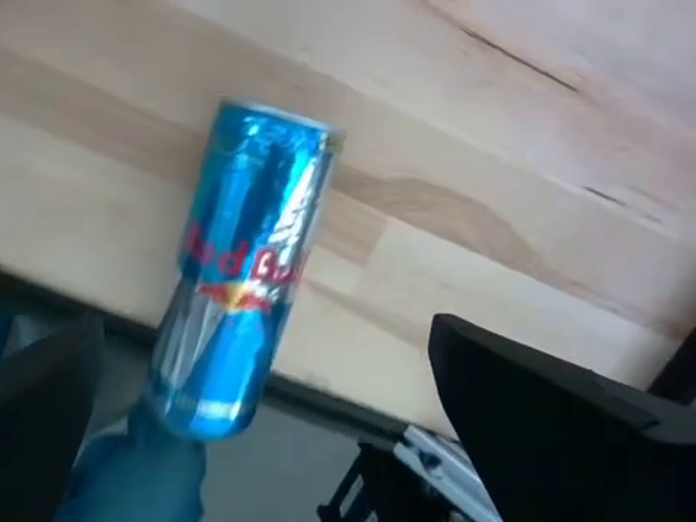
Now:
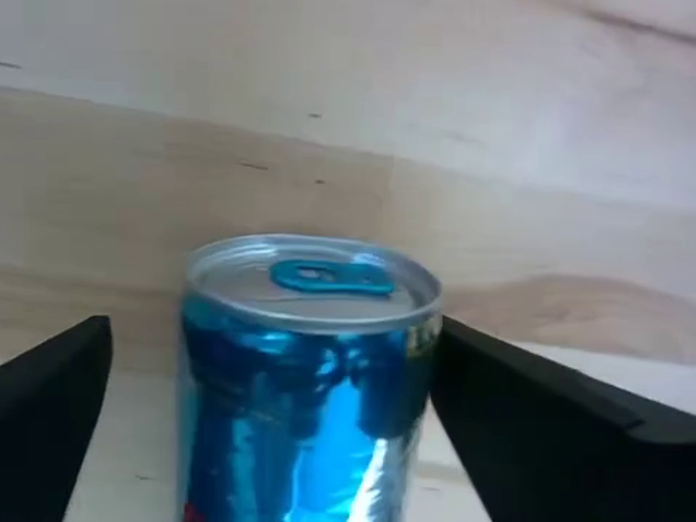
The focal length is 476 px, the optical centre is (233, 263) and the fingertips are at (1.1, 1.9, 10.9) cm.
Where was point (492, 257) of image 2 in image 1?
[387, 158]
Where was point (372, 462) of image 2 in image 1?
[296, 192]
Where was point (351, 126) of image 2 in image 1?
[325, 59]
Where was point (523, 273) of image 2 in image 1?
[404, 173]
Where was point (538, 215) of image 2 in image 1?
[418, 139]
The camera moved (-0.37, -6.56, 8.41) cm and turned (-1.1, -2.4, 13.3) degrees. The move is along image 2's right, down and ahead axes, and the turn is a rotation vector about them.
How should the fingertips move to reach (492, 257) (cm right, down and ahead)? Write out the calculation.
Match in image 1: (387, 158)
Lens distortion: small
With the camera's turn undone = (387, 158) rotated by (1.1, 2.4, -13.3) degrees = (380, 111)
Shift in y = 111 - 257 = -146 px
Pixels from centre = 111 - 263 = -152 px
Depth = (focal length * move down - pixels from centre * move ahead) / shift = (476 * (-6.56) - (-152) * 8.41) / (-146) = (-3122.56 - (-1278.32)) / (-146) = -1844.24 / (-146) = 12.6 cm
Right of the camera = (x - centre x) * depth / focal length = (492 - 233) * 12.6 / 476 = 6.9 cm
Down from the camera = (y - centre y) * depth / focal length = (257 - 263) * 12.6 / 476 = -0.2 cm
Offset = (right, down, depth) - fingertips = (6.9, -0.2, 12.6) - (1.1, 1.9, 10.9) = (5.8, -2.1, 1.7) cm
Between the fingers? no
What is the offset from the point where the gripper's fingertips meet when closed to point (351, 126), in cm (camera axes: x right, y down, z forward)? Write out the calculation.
Match in image 1: (325, 59)
Lens distortion: small
With the camera's turn undone = (325, 59) rotated by (1.1, 2.4, -13.3) degrees = (295, 28)
Shift in y = 28 - 126 = -98 px
Pixels from centre = 28 - 263 = -235 px
Depth = (focal length * move down - pixels from centre * move ahead) / shift = (476 * (-6.56) - (-235) * 8.41) / (-98) = (-3122.56 - (-1976.35)) / (-98) = -1146.21 / (-98) = 11.7 cm
Right of the camera = (x - centre x) * depth / focal length = (351 - 233) * 11.7 / 476 = 2.9 cm
Down from the camera = (y - centre y) * depth / focal length = (126 - 263) * 11.7 / 476 = -3.4 cm
Offset = (right, down, depth) - fingertips = (2.9, -3.4, 11.7) - (1.1, 1.9, 10.9) = (1.8, -5.3, 0.8) cm
Between the fingers? no
